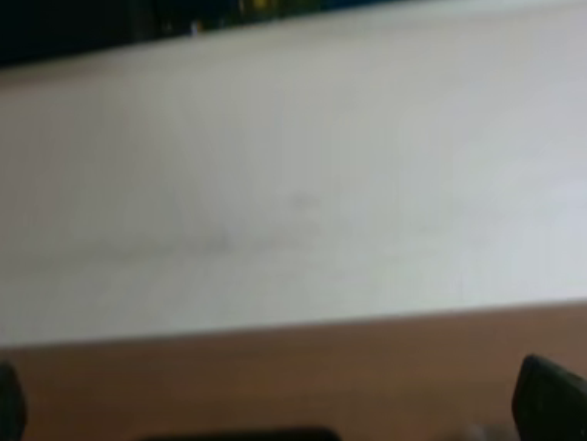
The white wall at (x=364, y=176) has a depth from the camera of 0.625m.
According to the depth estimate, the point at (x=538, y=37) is 0.562m from the camera.
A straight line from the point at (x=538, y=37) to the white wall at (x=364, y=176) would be 0.247m long.
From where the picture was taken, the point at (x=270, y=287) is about 0.679m away.
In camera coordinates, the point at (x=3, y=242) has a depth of 0.697m.
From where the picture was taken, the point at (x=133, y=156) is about 0.644m away.
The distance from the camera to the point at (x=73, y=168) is 0.656m.
